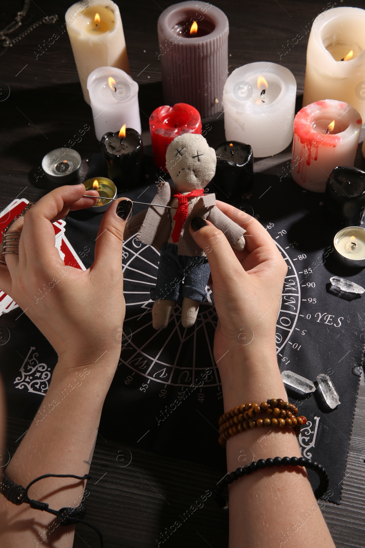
Distance of the white pillar candle at pixel column 260, row 107 from the lens?
Answer:
about 602mm
how far is it the white pillar candle at pixel column 260, row 107 to the red dripping wax candle at pixel column 171, row 128
Answer:
about 88mm
depth of the voodoo doll
Answer:
about 496mm
